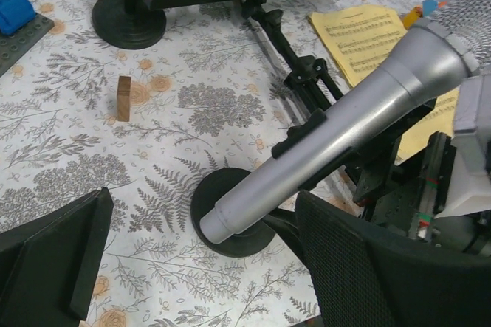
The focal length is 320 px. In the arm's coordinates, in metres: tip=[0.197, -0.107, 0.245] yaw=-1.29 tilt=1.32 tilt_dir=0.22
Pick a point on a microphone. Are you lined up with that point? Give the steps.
Microphone: at (455, 39)
Where the gripper would land if it went straight down: (158, 257)
Error right in the image ≈ 0.132 m
Error up in the image ≈ 0.083 m
Image right, in the arm's axes = (cos(yaw), sin(yaw)) = (cos(-1.29), sin(-1.29)) = (0.277, -0.961)
Image up, in the arm's axes = (-sin(yaw), cos(yaw)) = (0.961, 0.277)
Move = error right * image right + error up * image up = 0.132 * (0.277, -0.961) + 0.083 * (0.961, 0.277) = (0.116, -0.104) m
Goal = tip + move = (0.197, -0.107) + (0.116, -0.104) = (0.313, -0.211) m
Length of the move = sqrt(0.116^2 + (-0.104)^2) = 0.156 m
Lined up (within 0.02 m)? 0.156 >= 0.02, so no
